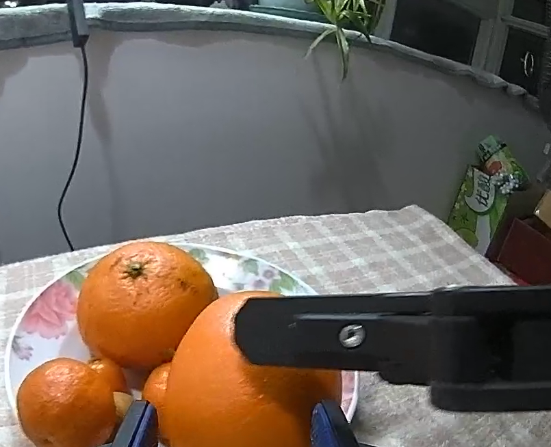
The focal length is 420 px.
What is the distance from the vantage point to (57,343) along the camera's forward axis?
19.2 centimetres

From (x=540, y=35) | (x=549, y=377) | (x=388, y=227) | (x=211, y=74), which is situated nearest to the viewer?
(x=549, y=377)

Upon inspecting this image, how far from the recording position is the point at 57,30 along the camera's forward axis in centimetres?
35.9

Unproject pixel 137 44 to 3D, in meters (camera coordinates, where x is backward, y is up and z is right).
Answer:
(-0.417, 0.202, -0.143)

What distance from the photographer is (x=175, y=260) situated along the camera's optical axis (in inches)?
7.99

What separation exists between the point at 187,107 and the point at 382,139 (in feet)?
1.086

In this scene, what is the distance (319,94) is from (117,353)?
47.8 centimetres

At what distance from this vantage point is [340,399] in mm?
131

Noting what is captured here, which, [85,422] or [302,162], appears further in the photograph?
[302,162]

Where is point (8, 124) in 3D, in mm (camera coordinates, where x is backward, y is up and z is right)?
(-379, 120, -278)

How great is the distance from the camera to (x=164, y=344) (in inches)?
7.16

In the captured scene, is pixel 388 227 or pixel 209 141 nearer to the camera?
pixel 388 227

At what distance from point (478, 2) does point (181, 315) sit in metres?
2.005

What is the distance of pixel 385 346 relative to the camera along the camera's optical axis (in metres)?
0.080

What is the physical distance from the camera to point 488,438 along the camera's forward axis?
0.203m

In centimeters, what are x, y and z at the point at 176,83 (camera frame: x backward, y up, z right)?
(-46.3, 16.6, -10.9)

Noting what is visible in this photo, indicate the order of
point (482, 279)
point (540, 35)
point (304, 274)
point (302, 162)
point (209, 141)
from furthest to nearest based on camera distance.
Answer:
point (540, 35)
point (302, 162)
point (209, 141)
point (482, 279)
point (304, 274)

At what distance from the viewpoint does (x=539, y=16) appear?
1.722m

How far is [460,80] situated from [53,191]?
0.680m

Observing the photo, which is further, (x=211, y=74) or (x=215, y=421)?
(x=211, y=74)

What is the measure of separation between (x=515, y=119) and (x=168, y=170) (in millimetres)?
766

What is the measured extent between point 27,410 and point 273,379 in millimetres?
86

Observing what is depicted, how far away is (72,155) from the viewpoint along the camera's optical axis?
43.7cm
